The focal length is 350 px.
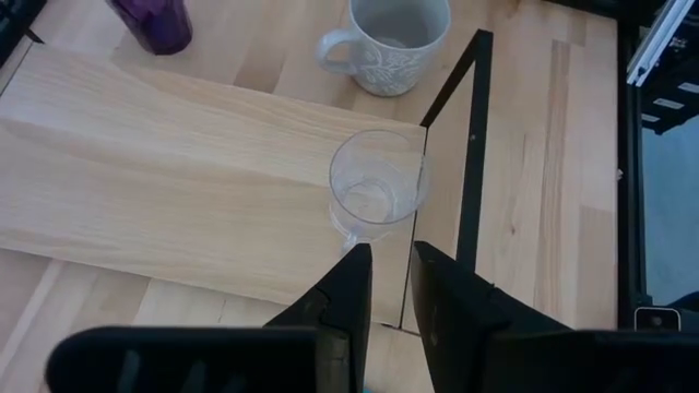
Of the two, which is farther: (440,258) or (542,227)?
(542,227)

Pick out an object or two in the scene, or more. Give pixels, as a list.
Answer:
- glass (377, 186)

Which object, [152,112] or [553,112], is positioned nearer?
[152,112]

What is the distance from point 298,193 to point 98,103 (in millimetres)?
211

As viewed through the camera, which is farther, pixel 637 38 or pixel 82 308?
pixel 637 38

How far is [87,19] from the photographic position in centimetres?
41.2

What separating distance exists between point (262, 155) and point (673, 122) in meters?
0.75

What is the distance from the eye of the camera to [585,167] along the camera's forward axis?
1.398 ft

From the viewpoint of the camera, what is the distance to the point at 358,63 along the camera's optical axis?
1.236ft

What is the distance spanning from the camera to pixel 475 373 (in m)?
0.06

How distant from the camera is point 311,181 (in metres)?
0.33

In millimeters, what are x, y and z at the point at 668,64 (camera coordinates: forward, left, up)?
(546, -493, 211)

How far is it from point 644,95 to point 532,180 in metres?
0.39

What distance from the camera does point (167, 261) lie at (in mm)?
297

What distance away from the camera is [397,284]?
1.027ft

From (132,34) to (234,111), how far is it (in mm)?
165

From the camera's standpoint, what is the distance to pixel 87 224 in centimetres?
29.8

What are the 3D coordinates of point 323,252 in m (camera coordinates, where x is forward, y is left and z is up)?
(0.314, 0.026, -0.046)
